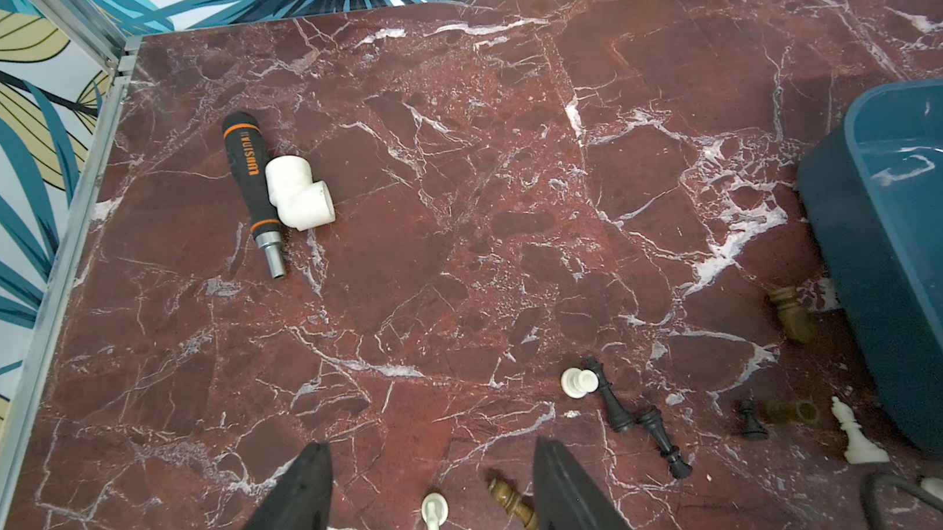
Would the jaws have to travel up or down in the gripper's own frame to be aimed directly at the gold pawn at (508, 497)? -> down
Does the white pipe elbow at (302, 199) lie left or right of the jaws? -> left
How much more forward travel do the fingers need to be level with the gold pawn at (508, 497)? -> 9.5 cm
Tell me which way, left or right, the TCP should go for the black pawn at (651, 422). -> right
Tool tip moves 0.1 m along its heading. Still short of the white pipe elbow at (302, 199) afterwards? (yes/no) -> yes
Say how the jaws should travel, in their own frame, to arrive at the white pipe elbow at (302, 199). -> left 10.6 cm / down 3.4 cm / forward 23.8 cm
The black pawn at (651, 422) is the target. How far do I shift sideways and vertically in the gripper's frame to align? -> right 14.9 cm / down 13.7 cm
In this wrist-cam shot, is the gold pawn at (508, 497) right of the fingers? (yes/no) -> yes
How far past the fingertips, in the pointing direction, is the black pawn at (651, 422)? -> 11.9 cm
